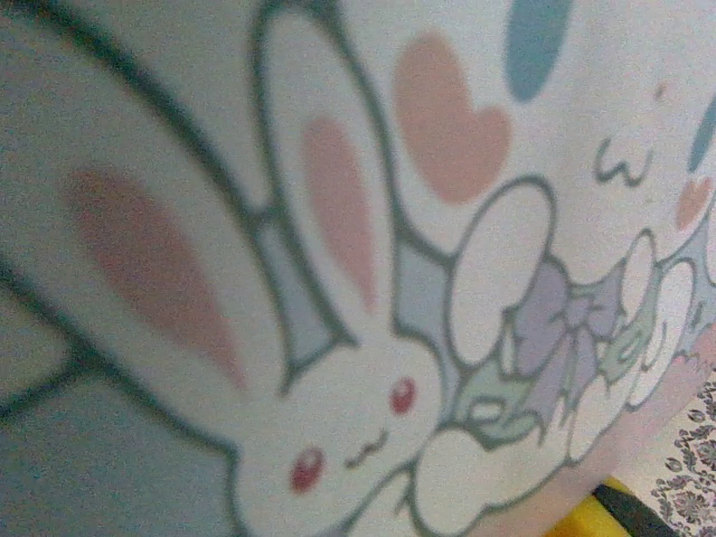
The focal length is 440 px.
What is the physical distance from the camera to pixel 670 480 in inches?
18.52

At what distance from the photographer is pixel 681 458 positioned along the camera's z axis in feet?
1.544

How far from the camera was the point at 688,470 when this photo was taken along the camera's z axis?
1.522 ft
